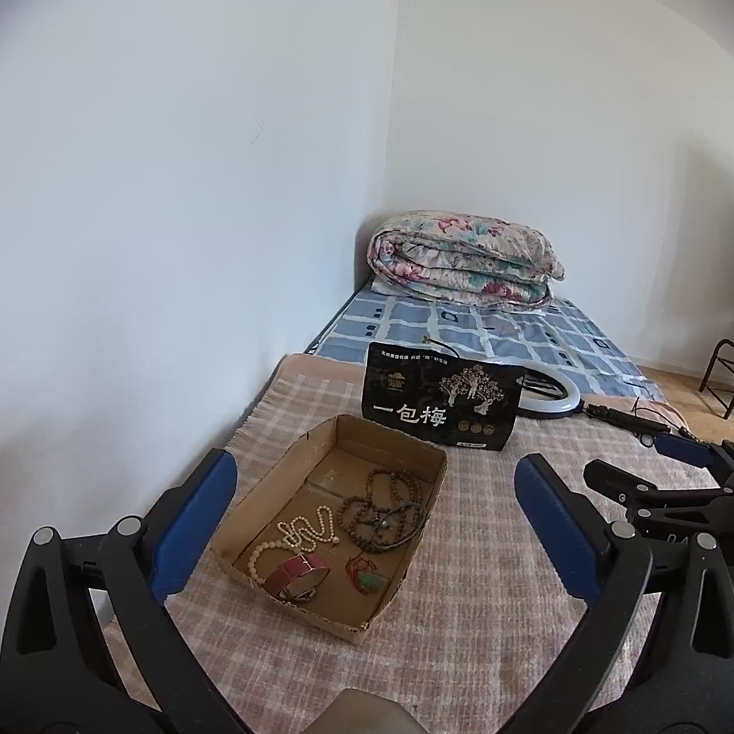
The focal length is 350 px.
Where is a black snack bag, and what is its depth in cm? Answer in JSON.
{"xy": [435, 396], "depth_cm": 50.8}
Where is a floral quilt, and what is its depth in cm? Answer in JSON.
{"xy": [435, 256], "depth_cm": 120.3}
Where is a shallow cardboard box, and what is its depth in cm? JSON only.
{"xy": [325, 467], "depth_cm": 44.7}
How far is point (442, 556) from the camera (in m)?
0.341
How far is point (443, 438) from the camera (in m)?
0.519
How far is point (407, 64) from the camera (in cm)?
125.1
